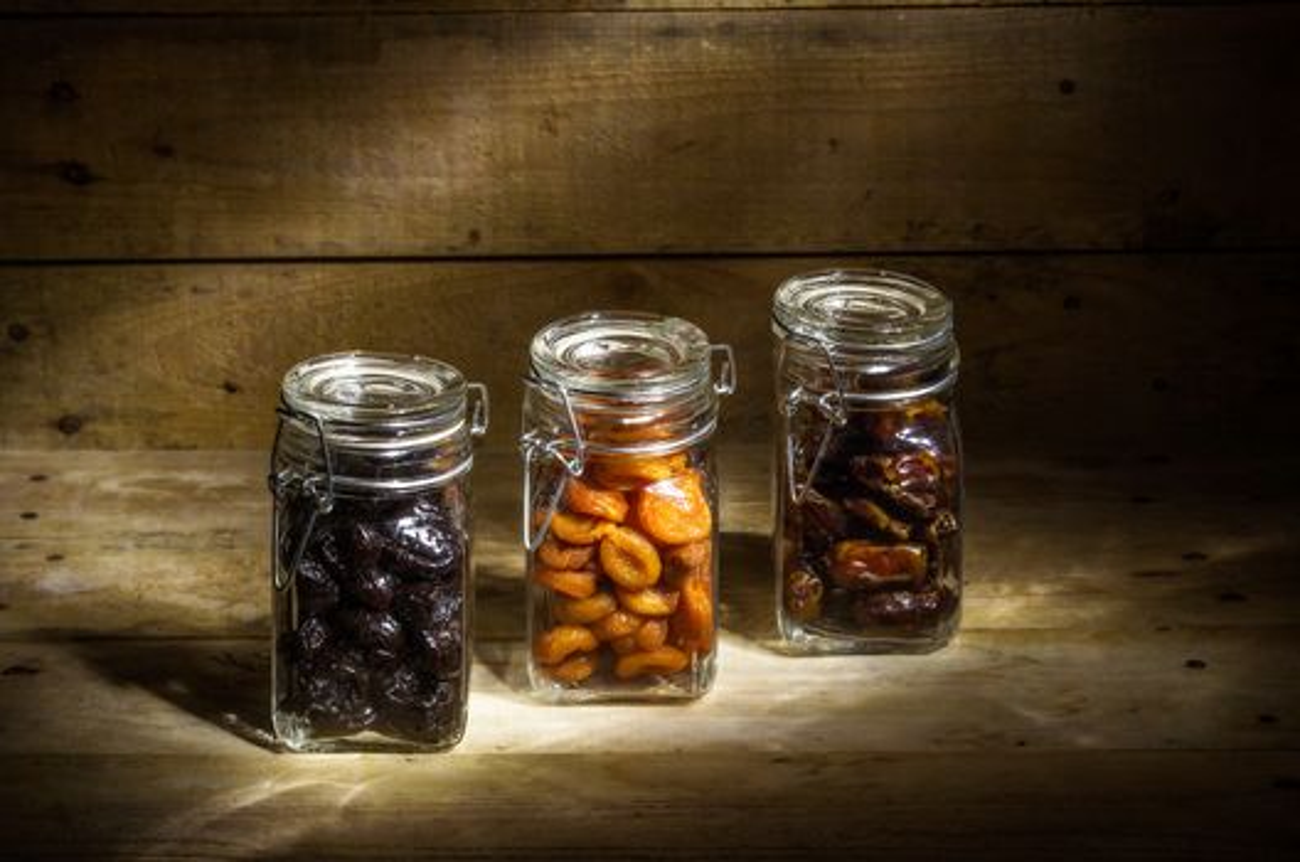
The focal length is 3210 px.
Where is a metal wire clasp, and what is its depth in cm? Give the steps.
Location: (296, 488)
Endpoints: (286, 587), (306, 414)
Size in the image = sqrt((306 - 286)**2 + (587 - 414)**2) = 174 px
True size ~ 7.6 cm
Depth = focal length * true size / size in the image = 3210 * 7.6 / 174 = 140.2 cm
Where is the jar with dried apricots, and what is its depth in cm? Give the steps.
Location: (624, 508)
Endpoints: (619, 695), (624, 316)
Size in the image = sqrt((624 - 619)**2 + (695 - 316)**2) = 379 px
True size ~ 17.1 cm
Depth = focal length * true size / size in the image = 3210 * 17.1 / 379 = 144.8 cm
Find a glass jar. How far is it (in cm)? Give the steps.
Location: (370, 550)
Endpoints: (365, 747), (375, 353)
Size in the image = sqrt((375 - 365)**2 + (747 - 353)**2) = 394 px
True size ~ 17.3 cm
Depth = focal length * true size / size in the image = 3210 * 17.3 / 394 = 140.9 cm
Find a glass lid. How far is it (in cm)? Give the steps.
Location: (375, 390)
Endpoints: (281, 385), (464, 392)
Size in the image = sqrt((464 - 281)**2 + (392 - 385)**2) = 183 px
True size ~ 8.2 cm
Depth = focal length * true size / size in the image = 3210 * 8.2 / 183 = 143.8 cm
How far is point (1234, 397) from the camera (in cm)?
177.5
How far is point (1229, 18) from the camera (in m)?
1.693
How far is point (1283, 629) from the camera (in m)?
1.531
